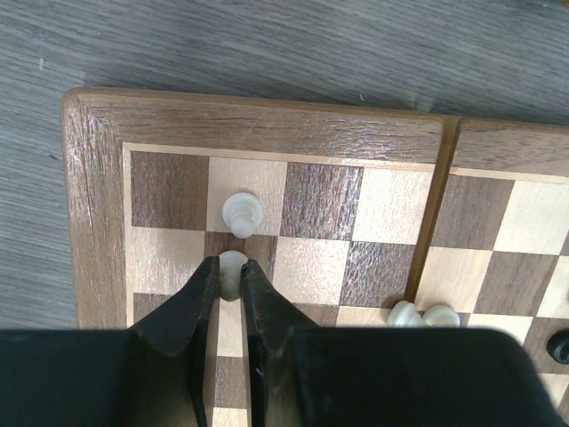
Question: Tell me how far into the scene the cream-white pawn at (402, 313) sits, measured from the camera.
Answer: 6.4 inches

Question: depth of the white pawn at (242, 208)
Answer: 5.8 inches

Question: I'd like to know the width of the white pawn at (242, 208).
Answer: 0.6 inches

